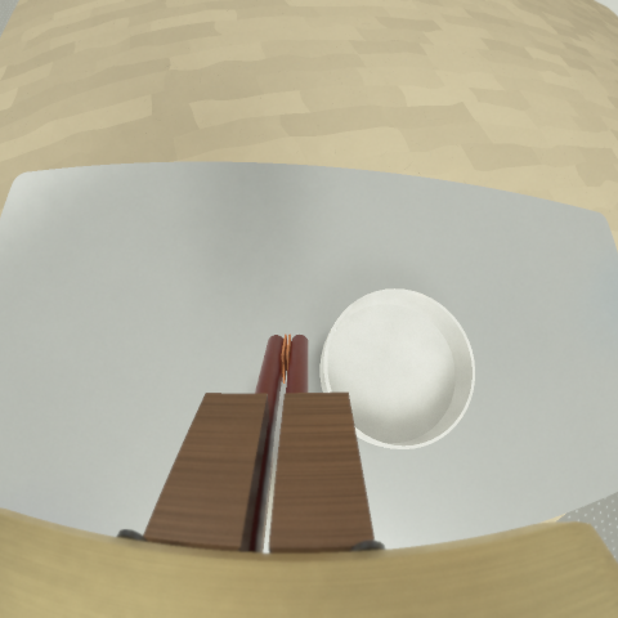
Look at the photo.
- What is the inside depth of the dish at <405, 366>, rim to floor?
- 1.9 cm
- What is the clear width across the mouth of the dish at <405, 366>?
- 8.8 cm
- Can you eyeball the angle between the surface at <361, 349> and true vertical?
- 90 deg
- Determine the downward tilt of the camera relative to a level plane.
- 70 deg
